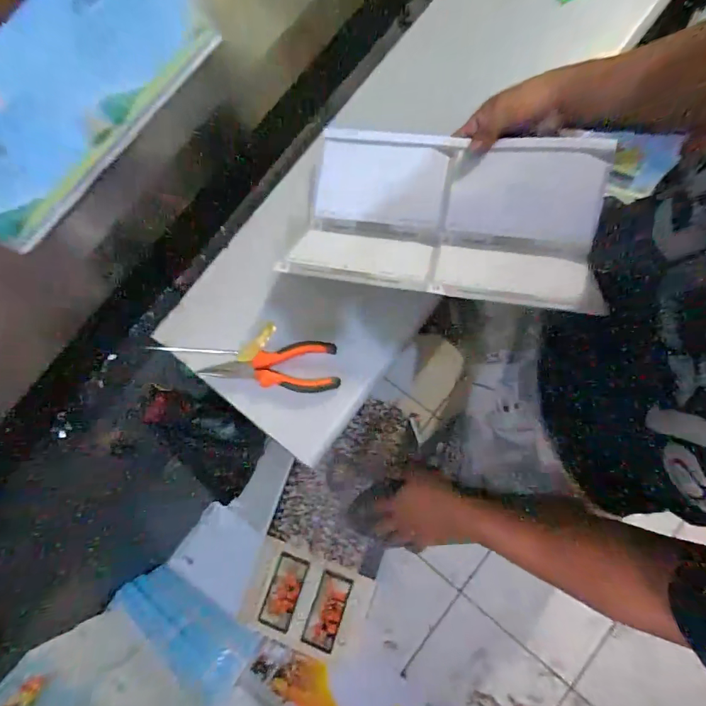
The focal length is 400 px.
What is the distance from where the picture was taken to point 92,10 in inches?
15.34

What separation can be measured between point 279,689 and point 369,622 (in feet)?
0.877

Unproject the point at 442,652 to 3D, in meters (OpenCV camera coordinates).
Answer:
(0.221, 0.740, 0.996)

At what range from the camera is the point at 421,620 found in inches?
39.67

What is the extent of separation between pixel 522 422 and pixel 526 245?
0.720 ft

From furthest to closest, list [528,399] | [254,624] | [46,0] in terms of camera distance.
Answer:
[254,624]
[528,399]
[46,0]

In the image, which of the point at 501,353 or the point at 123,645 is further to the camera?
the point at 123,645

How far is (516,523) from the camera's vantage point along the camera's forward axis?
466 mm

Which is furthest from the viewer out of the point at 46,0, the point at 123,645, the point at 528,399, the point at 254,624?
the point at 254,624

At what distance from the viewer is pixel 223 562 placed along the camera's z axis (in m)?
1.030

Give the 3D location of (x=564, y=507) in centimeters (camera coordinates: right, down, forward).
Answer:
(23.6, 17.3, 45.2)

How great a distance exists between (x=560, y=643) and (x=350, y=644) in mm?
554

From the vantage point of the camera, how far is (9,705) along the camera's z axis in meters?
0.675

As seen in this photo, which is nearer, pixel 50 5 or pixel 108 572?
pixel 50 5

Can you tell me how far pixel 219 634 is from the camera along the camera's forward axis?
3.150ft

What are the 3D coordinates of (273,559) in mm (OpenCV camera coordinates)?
(-205, 531, 1041)

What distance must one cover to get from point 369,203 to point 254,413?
0.900 feet

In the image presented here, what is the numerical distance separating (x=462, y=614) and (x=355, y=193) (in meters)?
1.024

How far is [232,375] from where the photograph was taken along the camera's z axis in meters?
0.454

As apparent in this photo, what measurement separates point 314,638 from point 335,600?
3.94 inches

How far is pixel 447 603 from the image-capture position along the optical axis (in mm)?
1005

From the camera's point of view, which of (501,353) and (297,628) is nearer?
(501,353)

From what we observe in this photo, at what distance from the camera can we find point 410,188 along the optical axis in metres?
0.460
